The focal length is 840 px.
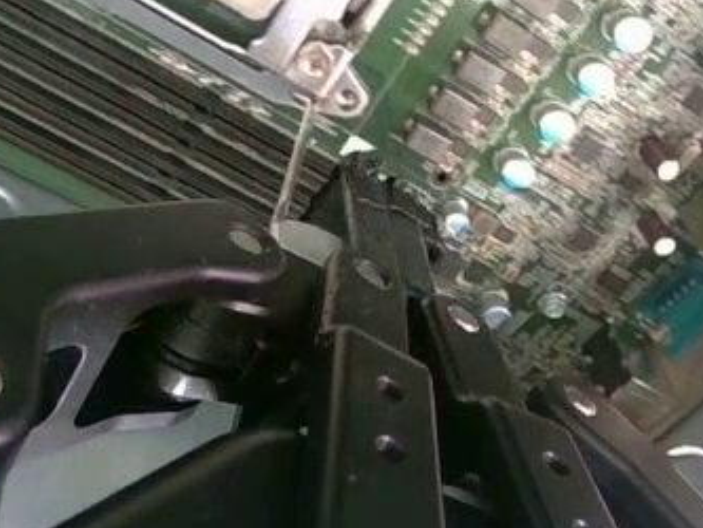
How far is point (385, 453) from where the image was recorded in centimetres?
8.4

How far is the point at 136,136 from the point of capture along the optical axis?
207 mm

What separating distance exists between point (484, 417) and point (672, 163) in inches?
5.03

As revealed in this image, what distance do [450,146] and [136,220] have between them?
4.91 inches

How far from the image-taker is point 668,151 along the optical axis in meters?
0.208

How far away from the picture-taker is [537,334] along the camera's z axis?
9.67 inches

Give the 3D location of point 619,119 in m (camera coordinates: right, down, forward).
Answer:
(0.066, -0.036, 0.210)

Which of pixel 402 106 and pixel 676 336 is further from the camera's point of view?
pixel 676 336

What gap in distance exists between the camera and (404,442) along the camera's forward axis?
8.5cm

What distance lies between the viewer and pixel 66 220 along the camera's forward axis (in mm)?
93

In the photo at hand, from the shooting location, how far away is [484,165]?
216mm

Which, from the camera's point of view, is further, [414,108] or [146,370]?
[414,108]

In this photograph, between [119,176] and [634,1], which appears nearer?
[634,1]

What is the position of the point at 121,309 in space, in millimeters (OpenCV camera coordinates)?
(-25, 5, 92)

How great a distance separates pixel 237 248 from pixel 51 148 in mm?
122

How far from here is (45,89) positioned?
7.90 inches

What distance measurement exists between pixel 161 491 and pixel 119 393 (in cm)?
3.3

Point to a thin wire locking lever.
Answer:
(300, 148)
